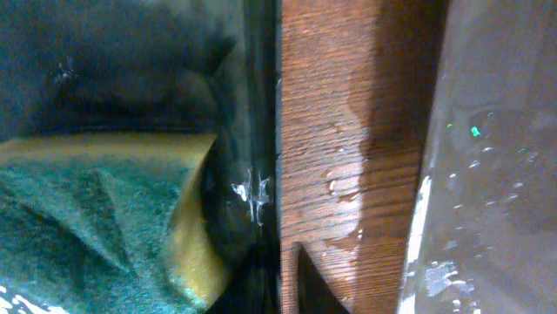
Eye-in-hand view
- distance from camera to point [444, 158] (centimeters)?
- Estimated at 11.6 cm.
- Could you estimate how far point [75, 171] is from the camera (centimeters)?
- Approximately 7.3 cm.
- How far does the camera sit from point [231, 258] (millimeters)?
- Maybe 120 mm.
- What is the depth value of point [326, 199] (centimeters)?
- Estimated at 11.8 cm.
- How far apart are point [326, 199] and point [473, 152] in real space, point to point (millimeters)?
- Straight line: 64 mm.
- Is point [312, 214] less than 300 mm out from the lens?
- Yes
